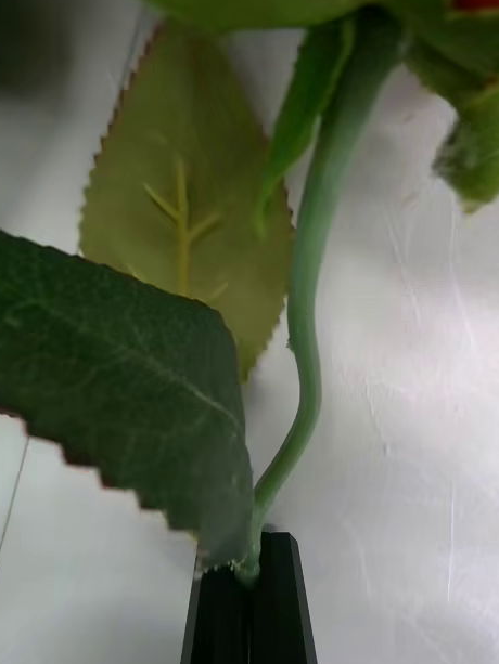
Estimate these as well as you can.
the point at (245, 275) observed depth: 8 centimeters.
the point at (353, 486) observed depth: 10 centimeters.
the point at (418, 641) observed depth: 11 centimeters.
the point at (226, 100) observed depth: 8 centimeters.
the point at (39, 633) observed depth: 10 centimeters.
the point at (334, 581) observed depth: 10 centimeters.
